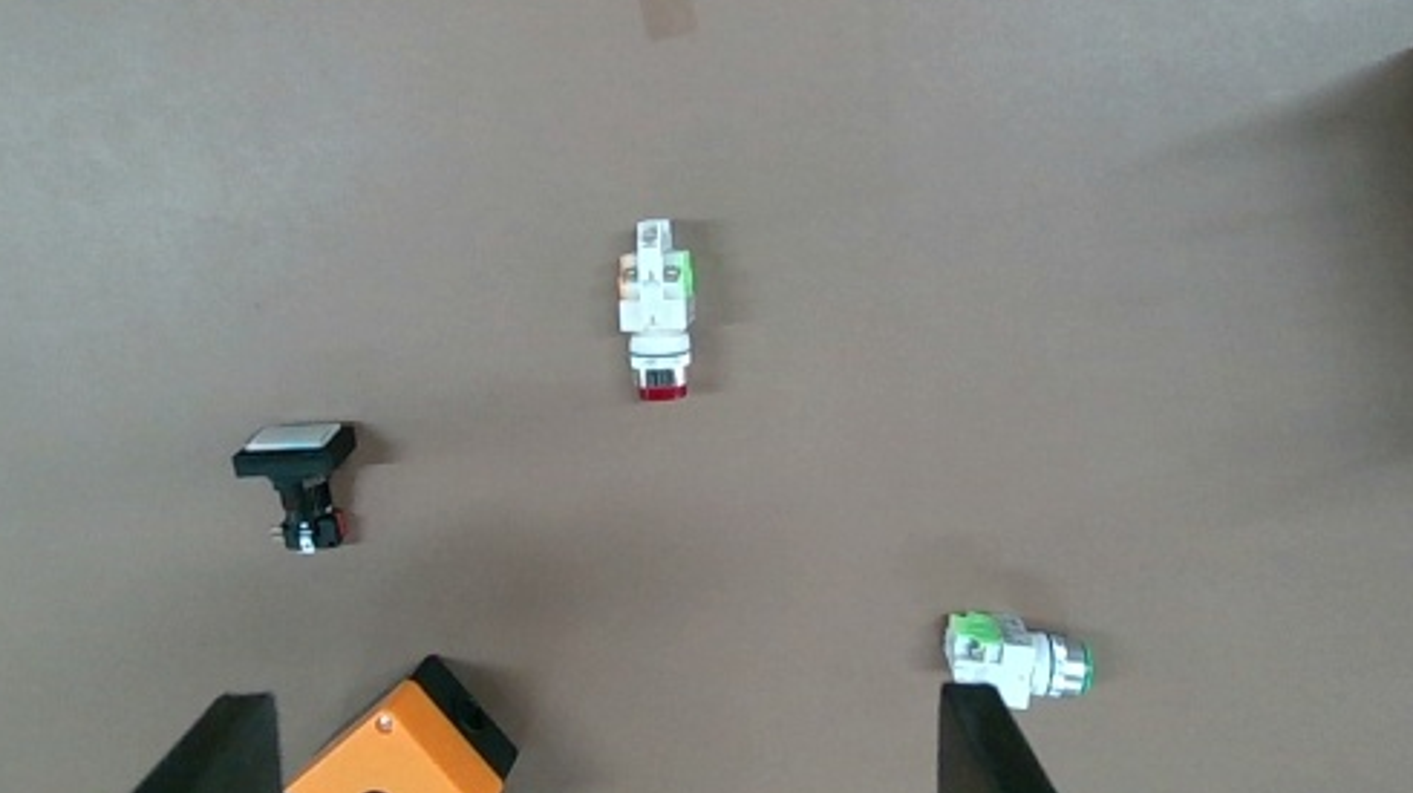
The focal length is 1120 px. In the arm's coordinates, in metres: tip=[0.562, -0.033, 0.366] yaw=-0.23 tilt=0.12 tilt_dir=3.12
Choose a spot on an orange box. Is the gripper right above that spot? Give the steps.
Orange box: pixel (399, 780)
Going straight down, the gripper lands at: (762, 332)
Error right in the picture ≈ -0.164 m
Error up in the picture ≈ -0.198 m
Picture right, in the arm's axes = (cos(yaw), sin(yaw)) = (cos(-0.23), sin(-0.23)) = (0.974, -0.228)
Picture up, in the arm's axes = (-sin(yaw), cos(yaw)) = (0.228, 0.974)
Move = error right × picture right + error up × picture up = -0.164 × (0.974, -0.228) + (-0.198) × (0.228, 0.974) = (-0.205, -0.155) m
Goal = tip + move = (0.562, -0.033) + (-0.205, -0.155) = (0.357, -0.188) m
Distance to move = √((-0.205)² + (-0.155)²) = 0.257 m
Lined up (within 0.02 m)? 0.257 ≥ 0.02, so no
